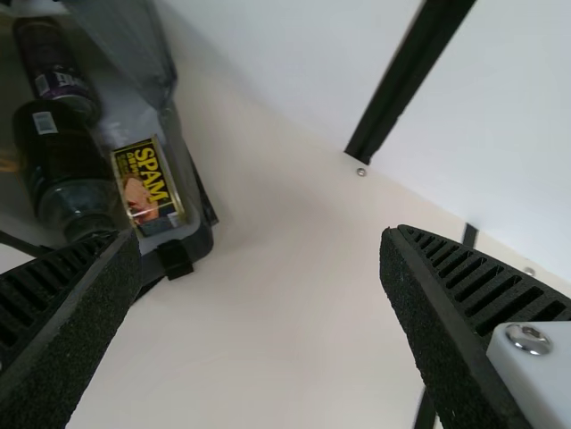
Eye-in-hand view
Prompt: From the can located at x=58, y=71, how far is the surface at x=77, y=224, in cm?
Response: 18.8 centimetres

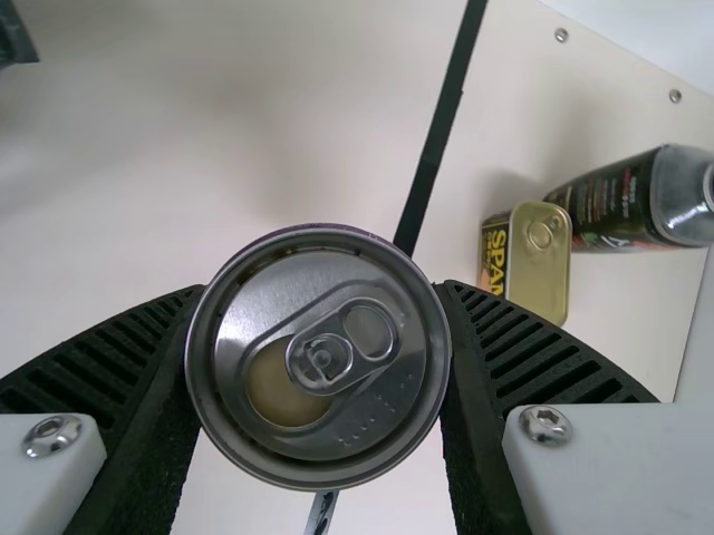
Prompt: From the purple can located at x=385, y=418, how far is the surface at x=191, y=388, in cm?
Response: 4.0 centimetres

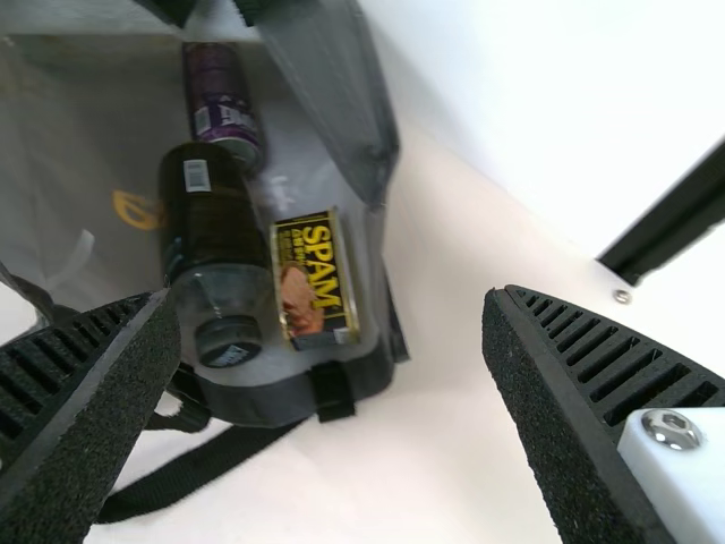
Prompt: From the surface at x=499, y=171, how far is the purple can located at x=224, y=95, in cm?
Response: 25.9 centimetres

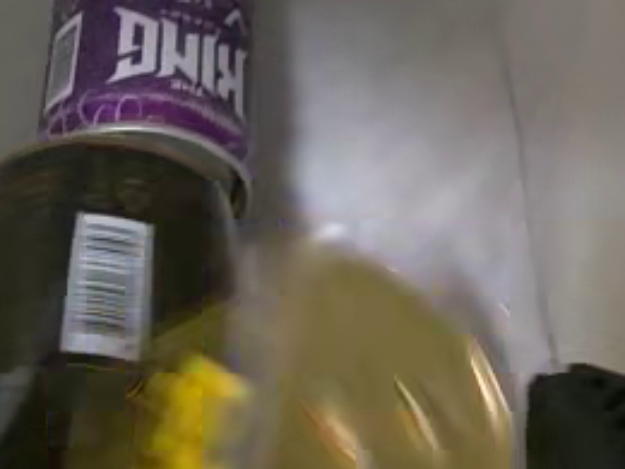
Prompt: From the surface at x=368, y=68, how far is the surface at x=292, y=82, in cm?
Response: 2.4 centimetres

